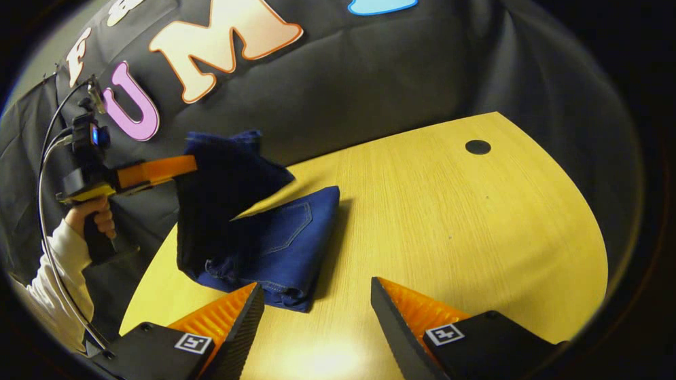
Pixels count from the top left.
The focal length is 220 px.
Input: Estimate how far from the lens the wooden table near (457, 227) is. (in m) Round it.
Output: around 0.29 m
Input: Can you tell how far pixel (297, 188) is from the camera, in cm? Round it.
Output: around 54 cm
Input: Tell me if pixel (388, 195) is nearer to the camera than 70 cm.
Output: yes
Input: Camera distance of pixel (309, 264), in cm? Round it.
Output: around 28 cm
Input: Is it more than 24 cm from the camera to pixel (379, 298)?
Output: no
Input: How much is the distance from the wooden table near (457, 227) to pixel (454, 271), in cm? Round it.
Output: around 8 cm
